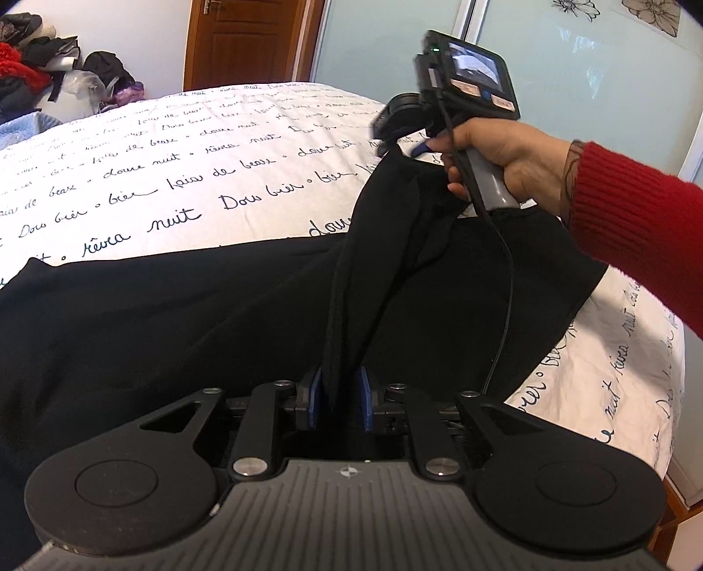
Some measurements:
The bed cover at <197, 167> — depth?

The depth is 11.6 in.

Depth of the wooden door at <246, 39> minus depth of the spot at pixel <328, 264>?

Something like 64.0 in.

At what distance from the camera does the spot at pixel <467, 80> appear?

Around 8.8 in.

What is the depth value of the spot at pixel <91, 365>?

Its depth is about 4.9 in.

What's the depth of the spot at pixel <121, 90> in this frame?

The depth is 52.7 in.

